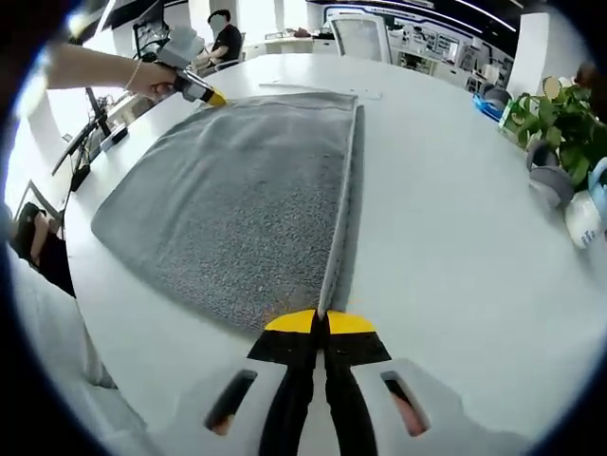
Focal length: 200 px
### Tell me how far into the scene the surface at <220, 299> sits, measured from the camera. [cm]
12.0 centimeters

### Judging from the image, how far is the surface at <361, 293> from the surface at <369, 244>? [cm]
3.9 centimeters

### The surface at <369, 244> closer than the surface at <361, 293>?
no

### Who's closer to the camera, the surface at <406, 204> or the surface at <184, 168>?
the surface at <406, 204>

